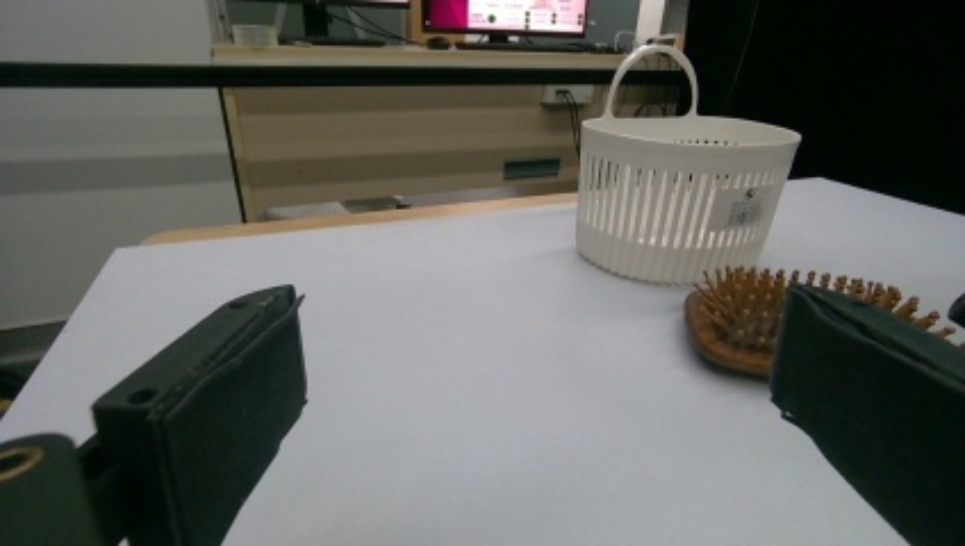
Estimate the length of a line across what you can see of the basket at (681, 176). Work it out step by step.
True span ≈ 14.2 cm
Edges: (581, 138), (774, 206)
Span in pixels = sqrt((774 - 581)^2 + (206 - 138)^2) = 205 px
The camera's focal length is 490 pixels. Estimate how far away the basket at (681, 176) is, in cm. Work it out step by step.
Distance = focal length * true span / span in pixels = 490 * 14.2 / 205 = 33.9 cm
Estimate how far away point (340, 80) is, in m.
1.062
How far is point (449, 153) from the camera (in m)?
1.536
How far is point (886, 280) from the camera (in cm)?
37.4
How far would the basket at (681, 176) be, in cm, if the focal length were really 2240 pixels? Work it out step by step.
Distance = focal length * true span / span in pixels = 2240 * 14.2 / 205 = 155.2 cm
